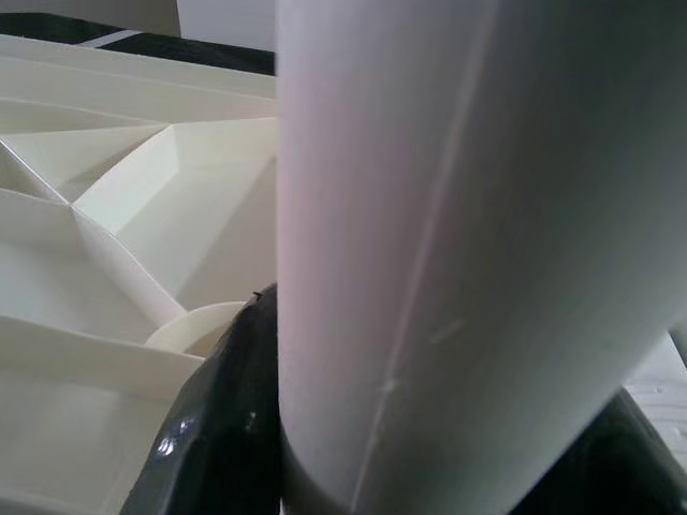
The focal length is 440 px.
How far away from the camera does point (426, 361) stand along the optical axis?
5.5 cm

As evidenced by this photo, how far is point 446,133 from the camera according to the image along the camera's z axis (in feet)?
0.139

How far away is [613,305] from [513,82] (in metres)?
0.029

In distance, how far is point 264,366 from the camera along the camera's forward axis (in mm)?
62

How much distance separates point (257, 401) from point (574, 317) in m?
0.042

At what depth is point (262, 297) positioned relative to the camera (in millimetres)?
74

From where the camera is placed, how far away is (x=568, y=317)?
5.0 cm

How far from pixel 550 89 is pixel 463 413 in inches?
1.62

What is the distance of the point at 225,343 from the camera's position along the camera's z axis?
2.57 inches

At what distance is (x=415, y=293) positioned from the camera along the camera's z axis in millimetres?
51

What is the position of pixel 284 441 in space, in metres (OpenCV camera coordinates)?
(-0.008, 0.027, 0.060)

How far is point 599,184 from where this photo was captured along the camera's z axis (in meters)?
0.042

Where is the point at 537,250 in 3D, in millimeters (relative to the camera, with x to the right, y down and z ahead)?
(21, 0, 46)

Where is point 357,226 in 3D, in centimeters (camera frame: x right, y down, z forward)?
(0.2, -0.3, 5.0)

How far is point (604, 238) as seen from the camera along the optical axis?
0.148ft

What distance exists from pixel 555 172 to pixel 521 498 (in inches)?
1.96
